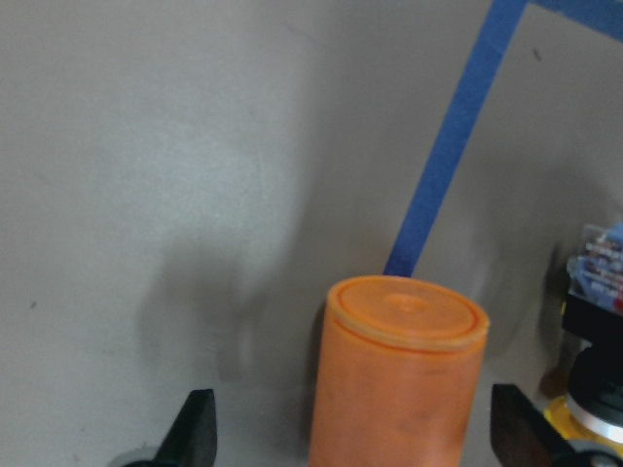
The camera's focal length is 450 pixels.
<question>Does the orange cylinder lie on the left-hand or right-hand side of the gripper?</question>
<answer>right</answer>
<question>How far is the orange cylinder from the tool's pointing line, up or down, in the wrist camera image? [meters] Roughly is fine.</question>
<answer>up: 0.03</answer>
